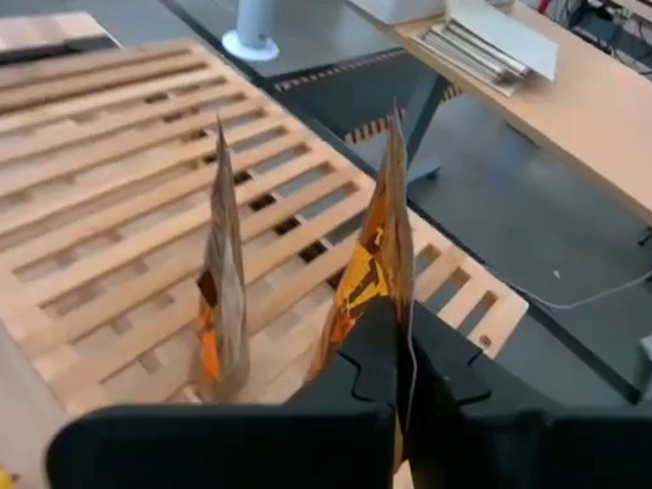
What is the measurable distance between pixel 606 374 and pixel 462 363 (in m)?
1.832

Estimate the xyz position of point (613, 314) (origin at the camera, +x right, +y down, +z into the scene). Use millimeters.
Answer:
(1192, 290, 1743)

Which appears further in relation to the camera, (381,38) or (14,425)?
(381,38)

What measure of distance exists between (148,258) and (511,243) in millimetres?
1836

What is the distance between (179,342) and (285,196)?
0.445 ft

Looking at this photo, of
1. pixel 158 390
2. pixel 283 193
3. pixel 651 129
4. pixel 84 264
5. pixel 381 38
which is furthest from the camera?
pixel 381 38

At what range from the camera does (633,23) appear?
7.684 ft

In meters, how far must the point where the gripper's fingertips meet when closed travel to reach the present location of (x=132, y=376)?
0.167

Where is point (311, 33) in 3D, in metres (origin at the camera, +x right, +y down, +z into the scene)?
(-0.079, -1.210, 2.516)

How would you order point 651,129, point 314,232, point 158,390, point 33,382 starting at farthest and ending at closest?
point 651,129, point 33,382, point 314,232, point 158,390

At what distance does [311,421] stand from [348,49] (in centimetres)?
272.4

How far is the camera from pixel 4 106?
31.4 cm

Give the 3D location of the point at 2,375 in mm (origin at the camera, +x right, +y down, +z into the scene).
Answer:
(-255, 104, 361)

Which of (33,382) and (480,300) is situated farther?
(33,382)

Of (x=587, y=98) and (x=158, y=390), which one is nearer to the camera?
(x=158, y=390)

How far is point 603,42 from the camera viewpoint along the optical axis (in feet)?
7.960

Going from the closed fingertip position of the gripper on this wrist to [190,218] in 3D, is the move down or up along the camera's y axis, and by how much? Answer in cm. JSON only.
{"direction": "up", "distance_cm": 3.5}

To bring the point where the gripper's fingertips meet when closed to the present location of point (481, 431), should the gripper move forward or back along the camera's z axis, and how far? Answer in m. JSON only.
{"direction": "back", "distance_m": 0.057}

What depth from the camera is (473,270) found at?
0.306 m

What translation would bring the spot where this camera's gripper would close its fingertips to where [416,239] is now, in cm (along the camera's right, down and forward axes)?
(4.8, -2.2, 20.4)

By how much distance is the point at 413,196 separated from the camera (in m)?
1.897

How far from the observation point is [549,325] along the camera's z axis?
161.8 centimetres

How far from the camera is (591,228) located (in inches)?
82.55

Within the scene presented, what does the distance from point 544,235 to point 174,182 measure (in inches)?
78.36

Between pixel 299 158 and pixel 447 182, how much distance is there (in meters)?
1.785

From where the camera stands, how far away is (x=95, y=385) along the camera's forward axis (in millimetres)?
213

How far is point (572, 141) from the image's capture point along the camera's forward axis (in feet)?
2.840
